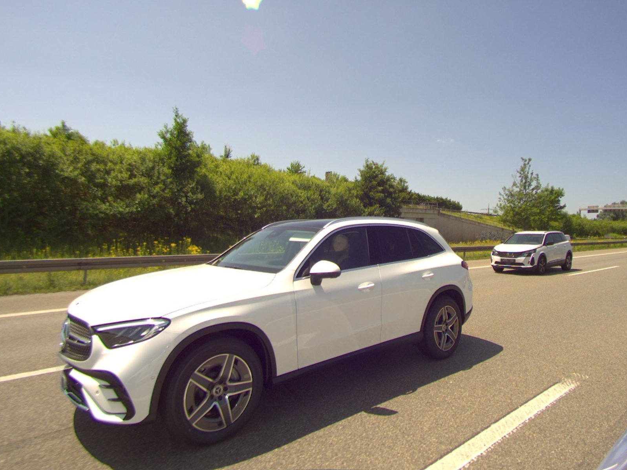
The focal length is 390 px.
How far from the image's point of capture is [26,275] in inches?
438

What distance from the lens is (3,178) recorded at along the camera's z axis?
17.2 m

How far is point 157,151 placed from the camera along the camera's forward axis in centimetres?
2188

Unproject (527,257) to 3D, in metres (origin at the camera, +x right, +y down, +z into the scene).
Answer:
(7.93, 0.80, 14.10)

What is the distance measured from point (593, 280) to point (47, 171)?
901 inches

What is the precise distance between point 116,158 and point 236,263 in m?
19.2

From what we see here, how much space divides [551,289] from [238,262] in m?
8.88

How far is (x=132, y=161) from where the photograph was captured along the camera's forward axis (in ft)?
67.0

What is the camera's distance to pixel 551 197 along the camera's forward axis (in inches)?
1953

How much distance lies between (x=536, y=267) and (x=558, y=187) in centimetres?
4256

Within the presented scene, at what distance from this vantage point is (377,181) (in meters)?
31.7

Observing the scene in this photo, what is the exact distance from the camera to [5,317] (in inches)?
275

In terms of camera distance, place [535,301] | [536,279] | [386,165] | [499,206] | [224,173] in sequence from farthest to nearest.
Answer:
[499,206], [386,165], [224,173], [536,279], [535,301]

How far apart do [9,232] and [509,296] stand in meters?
20.2

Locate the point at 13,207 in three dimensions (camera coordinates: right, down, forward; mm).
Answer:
(-14851, -1334, 20013)

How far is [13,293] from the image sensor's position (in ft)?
31.4

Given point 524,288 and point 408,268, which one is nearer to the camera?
point 408,268

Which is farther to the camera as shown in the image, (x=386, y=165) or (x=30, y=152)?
(x=386, y=165)

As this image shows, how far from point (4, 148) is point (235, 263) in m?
17.9

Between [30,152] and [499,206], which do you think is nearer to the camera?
[30,152]

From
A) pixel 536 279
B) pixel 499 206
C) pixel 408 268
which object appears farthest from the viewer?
pixel 499 206

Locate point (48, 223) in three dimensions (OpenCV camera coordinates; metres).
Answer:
(-11.82, -0.52, 18.02)

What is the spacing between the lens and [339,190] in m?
28.1
